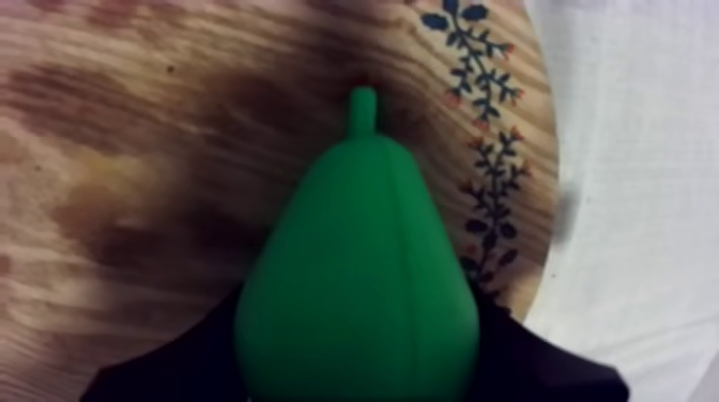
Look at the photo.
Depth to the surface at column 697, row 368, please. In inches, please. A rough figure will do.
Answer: approx. 9 inches
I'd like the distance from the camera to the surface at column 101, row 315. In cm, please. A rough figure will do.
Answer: approx. 12 centimetres
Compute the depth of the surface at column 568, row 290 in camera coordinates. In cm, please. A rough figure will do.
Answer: approx. 15 centimetres
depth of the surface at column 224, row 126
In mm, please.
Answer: approx. 107 millimetres
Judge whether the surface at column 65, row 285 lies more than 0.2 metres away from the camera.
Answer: no
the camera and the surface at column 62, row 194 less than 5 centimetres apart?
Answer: no
